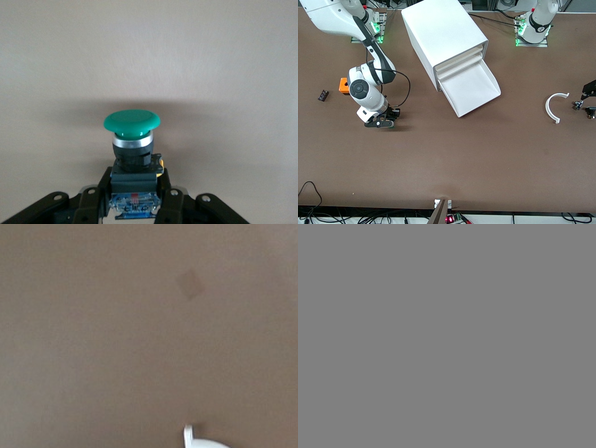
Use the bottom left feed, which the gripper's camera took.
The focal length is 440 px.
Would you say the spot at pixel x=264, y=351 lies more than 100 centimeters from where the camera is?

No

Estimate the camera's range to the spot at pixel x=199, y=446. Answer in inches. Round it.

The spot at pixel x=199, y=446 lies at roughly 20 inches from the camera.

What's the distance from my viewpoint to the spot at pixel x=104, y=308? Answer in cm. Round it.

The z-distance from the camera to the spot at pixel x=104, y=308 is 53 centimeters.

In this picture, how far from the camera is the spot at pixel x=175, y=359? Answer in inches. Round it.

Measured from the camera, the spot at pixel x=175, y=359 is 21 inches away.

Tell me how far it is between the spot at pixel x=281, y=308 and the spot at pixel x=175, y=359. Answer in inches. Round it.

From the spot at pixel x=281, y=308 to the spot at pixel x=175, y=359 it is 5 inches.

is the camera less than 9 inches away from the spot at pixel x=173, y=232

No

